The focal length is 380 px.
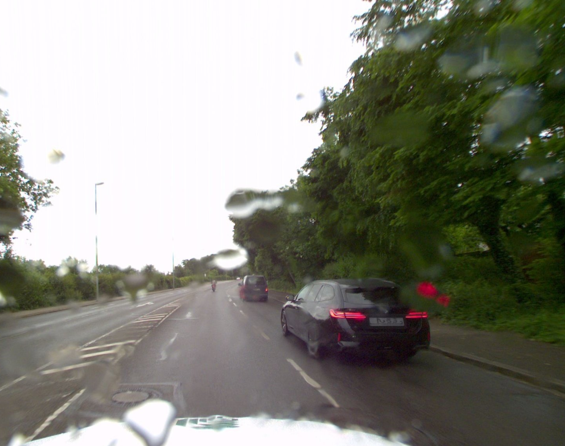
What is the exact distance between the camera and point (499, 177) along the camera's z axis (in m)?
8.94

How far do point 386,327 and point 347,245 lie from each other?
48.2 ft

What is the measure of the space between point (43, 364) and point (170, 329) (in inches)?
198

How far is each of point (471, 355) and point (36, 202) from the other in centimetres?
2016

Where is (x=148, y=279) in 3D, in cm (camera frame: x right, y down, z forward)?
(-2049, 848, 5461)

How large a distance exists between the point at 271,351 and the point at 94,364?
359cm

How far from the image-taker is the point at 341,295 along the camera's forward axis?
6.34 m

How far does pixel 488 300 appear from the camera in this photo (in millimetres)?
11096

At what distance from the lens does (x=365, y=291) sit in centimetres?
610

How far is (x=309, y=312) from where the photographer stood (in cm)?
618

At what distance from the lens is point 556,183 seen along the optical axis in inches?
333

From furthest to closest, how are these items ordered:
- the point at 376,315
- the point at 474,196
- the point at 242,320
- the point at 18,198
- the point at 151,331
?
1. the point at 18,198
2. the point at 242,320
3. the point at 151,331
4. the point at 474,196
5. the point at 376,315

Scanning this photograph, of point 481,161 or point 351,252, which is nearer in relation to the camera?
point 481,161

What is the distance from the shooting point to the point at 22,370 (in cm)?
548

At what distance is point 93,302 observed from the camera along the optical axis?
26.7m

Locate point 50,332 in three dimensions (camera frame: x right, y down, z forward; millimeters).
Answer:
(-7353, 3379, 10515)

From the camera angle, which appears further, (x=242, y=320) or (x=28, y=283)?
(x=28, y=283)

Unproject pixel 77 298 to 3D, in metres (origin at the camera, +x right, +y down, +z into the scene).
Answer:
(-16.70, 5.97, 27.88)

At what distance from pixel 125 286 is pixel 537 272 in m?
40.2

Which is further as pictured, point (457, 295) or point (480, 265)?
point (480, 265)

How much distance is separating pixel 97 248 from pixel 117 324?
20.6 m

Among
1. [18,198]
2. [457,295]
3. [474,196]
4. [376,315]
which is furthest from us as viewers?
[18,198]

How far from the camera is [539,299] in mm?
13152
